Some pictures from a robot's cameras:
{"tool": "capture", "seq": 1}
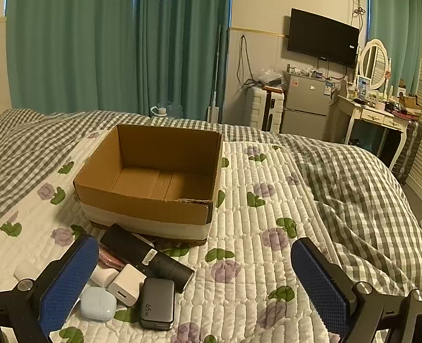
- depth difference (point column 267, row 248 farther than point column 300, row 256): 0.253 meters
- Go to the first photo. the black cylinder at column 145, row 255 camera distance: 0.312 meters
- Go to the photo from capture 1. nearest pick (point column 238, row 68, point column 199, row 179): point column 199, row 179
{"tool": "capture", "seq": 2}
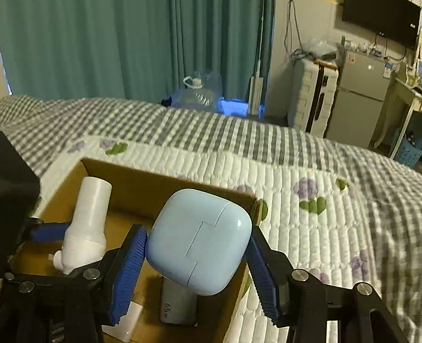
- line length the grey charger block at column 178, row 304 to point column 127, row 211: 0.163 meters
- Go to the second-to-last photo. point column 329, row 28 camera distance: 1.693 meters
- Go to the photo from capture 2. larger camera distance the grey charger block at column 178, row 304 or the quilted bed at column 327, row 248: the quilted bed
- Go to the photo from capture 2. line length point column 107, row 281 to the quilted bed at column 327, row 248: 0.289 meters
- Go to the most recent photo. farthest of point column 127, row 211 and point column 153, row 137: point column 153, row 137
